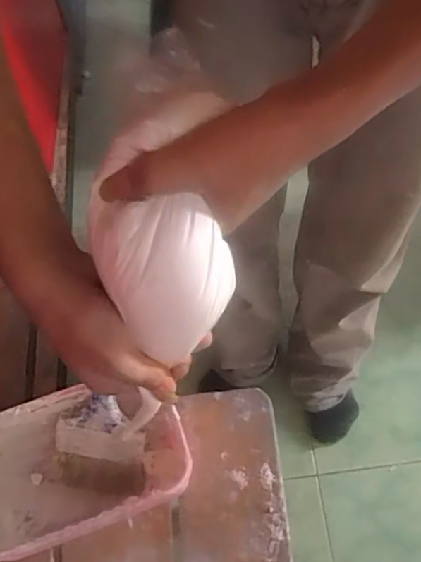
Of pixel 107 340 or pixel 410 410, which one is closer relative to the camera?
pixel 107 340

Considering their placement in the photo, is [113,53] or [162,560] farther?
[113,53]

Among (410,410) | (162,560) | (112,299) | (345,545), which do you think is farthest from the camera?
(410,410)

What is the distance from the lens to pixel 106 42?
1.778 meters

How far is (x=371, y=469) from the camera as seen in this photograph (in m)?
0.967

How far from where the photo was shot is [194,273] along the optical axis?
13.14 inches

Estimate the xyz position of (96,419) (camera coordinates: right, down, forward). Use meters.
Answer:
(-0.094, 0.116, 0.470)

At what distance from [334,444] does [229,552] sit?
561mm

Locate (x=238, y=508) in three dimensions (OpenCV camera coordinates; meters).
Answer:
(0.025, 0.202, 0.486)

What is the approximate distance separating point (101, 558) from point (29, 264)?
0.276m

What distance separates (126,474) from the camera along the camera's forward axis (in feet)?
1.566

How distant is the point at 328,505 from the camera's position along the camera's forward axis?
0.949 meters

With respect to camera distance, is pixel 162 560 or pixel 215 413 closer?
pixel 162 560

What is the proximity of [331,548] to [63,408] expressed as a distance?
0.649m

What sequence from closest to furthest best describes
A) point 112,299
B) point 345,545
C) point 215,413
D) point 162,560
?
point 112,299
point 162,560
point 215,413
point 345,545

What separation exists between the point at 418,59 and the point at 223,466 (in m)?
0.366

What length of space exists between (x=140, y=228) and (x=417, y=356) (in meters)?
0.910

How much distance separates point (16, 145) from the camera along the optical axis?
346mm

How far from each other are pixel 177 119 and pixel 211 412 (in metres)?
0.297

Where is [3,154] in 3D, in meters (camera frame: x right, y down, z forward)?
(-0.118, -0.072, 0.340)

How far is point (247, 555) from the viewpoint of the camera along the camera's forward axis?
0.466 m

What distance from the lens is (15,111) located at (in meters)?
0.350

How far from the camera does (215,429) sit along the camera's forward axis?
1.702 feet
